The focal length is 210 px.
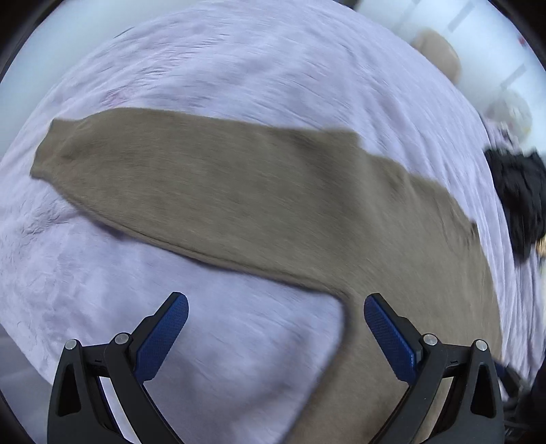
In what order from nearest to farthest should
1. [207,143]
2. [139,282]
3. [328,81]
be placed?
[139,282]
[207,143]
[328,81]

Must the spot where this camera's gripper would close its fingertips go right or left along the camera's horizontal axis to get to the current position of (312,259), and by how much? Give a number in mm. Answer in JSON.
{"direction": "right", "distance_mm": 33}

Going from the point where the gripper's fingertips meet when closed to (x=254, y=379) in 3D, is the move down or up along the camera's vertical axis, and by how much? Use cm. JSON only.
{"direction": "down", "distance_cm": 8.6}

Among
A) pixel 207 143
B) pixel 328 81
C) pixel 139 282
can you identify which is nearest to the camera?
pixel 139 282

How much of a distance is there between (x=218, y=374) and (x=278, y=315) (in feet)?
0.232

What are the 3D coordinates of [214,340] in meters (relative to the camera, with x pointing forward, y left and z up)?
(0.144, 0.047, -0.085)

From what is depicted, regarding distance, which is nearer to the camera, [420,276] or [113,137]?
[113,137]

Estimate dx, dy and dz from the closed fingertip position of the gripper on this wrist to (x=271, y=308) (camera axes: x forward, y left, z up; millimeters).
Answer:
(30, 2, -26)

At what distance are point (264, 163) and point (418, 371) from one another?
7.14 inches

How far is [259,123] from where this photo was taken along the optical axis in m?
0.192

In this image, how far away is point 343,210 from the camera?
0.188 m

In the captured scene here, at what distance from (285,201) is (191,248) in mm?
88

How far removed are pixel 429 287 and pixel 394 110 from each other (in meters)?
0.296

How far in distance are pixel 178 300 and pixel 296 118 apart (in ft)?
0.676

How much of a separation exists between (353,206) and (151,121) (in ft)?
0.727

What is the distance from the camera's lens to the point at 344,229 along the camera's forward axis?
18.6 cm

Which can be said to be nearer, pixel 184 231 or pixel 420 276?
pixel 184 231

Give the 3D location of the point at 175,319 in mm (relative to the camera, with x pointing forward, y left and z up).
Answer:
(92, 50, -45)

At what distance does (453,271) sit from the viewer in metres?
0.224

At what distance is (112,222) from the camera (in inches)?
5.52

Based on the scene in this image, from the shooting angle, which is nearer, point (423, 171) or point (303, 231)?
point (303, 231)

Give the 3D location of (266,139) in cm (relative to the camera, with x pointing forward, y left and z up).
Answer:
(18.2, 0.8, 8.6)

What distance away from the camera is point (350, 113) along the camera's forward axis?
0.755ft

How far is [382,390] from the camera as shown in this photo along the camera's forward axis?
158 mm

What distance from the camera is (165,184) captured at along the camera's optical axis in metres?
0.160

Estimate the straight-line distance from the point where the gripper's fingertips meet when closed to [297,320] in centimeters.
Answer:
5.3

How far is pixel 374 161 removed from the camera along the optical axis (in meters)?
0.221
